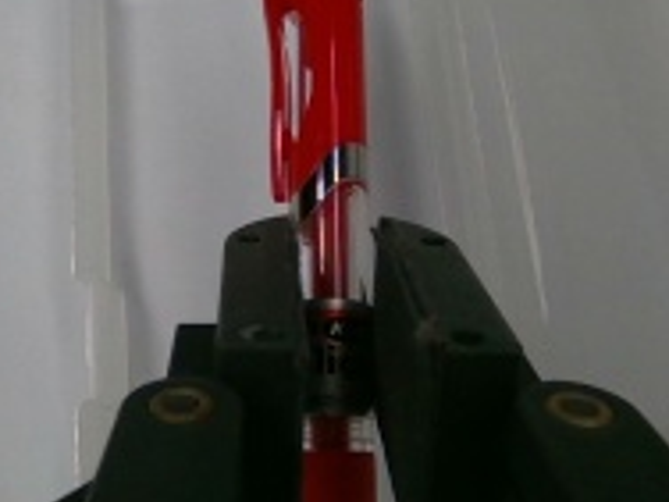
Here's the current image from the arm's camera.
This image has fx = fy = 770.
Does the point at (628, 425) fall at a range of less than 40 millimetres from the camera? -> No
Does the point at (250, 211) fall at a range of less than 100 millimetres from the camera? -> No
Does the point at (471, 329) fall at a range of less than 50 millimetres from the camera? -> No
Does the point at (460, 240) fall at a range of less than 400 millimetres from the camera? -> Yes
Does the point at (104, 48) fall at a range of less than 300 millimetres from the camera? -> Yes
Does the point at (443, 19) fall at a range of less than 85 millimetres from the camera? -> No
